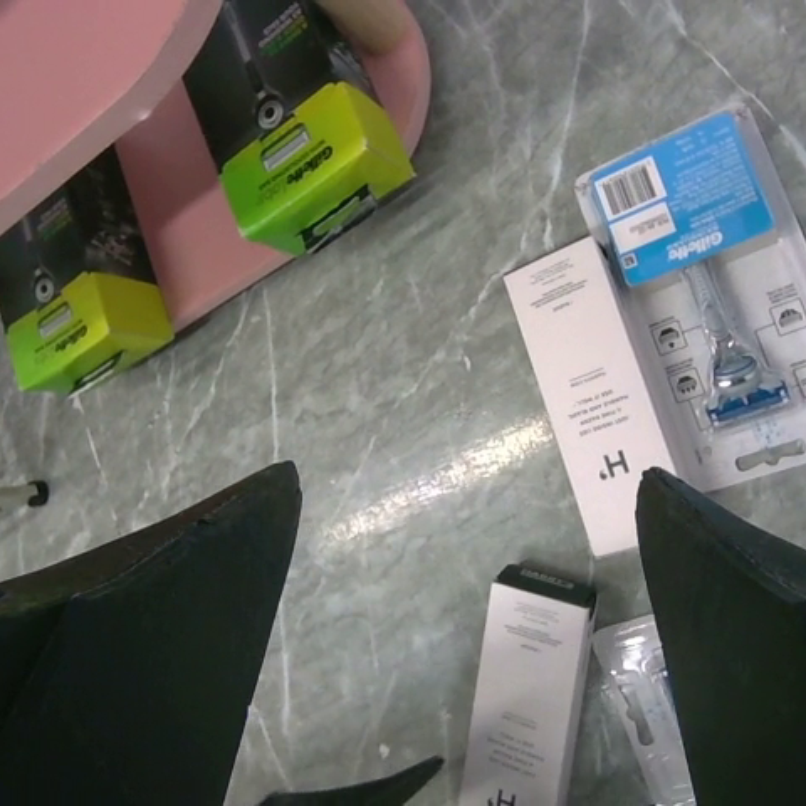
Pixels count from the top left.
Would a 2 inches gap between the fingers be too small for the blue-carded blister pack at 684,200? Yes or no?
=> yes
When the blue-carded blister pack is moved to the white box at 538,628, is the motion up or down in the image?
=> down
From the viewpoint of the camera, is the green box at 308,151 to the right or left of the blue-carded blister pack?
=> left
